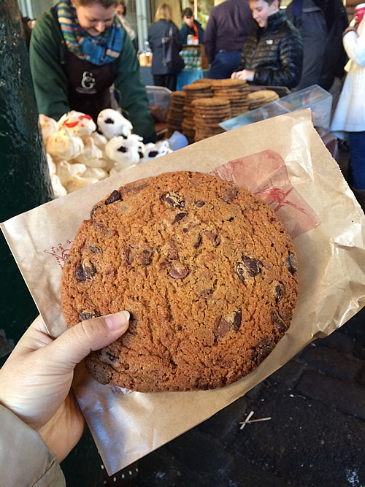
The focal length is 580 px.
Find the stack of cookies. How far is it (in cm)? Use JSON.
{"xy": [189, 109], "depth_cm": 206.7}
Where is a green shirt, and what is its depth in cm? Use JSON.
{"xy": [58, 80], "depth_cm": 180.3}
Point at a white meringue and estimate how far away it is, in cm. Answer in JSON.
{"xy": [77, 123], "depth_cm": 157.1}
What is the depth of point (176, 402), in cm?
101.7
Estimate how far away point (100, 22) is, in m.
1.715
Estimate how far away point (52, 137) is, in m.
1.520
